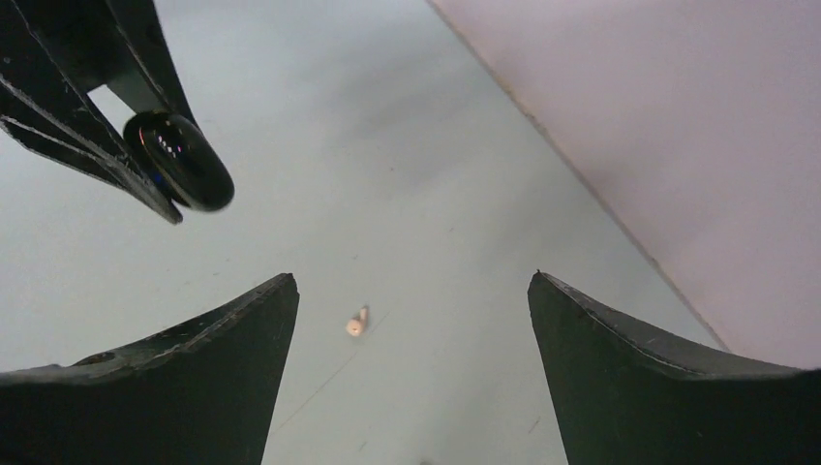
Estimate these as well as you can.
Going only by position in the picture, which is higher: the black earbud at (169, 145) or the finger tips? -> The black earbud at (169, 145) is higher in the picture.
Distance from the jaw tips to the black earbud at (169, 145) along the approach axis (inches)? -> Estimated 2.5 inches.
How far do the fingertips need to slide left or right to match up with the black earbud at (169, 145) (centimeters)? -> About 10.7 centimeters to the left, I think.
